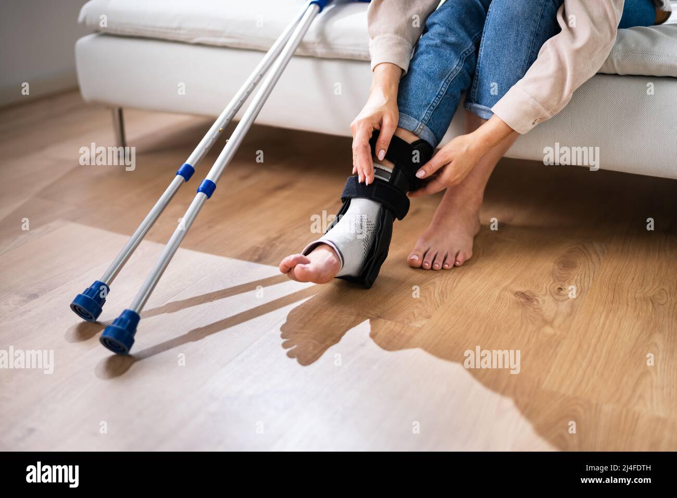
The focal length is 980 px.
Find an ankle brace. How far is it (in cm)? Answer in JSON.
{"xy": [373, 211], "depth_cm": 187.5}
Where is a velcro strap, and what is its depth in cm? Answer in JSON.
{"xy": [378, 194], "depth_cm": 186.8}
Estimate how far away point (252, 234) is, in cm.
216.7
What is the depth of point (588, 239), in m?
2.13
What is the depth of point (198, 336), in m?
1.77
